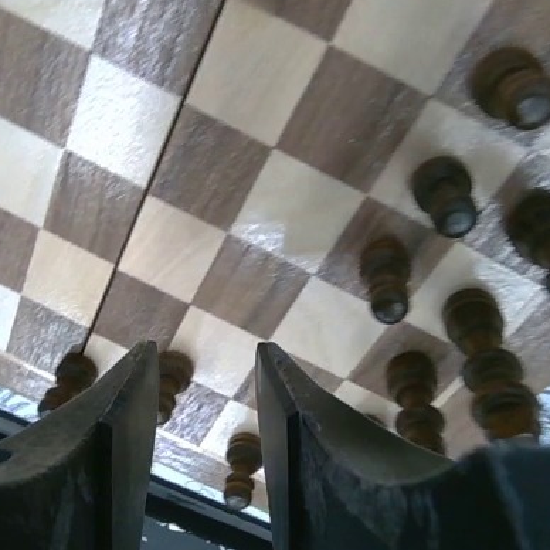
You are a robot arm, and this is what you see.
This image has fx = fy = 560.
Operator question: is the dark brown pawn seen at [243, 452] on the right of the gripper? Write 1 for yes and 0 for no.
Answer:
1
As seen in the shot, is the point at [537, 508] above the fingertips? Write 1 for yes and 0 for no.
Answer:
0
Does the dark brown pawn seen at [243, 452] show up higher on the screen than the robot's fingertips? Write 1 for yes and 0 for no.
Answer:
0
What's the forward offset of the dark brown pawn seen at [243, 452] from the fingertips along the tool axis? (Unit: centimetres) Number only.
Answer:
0.6
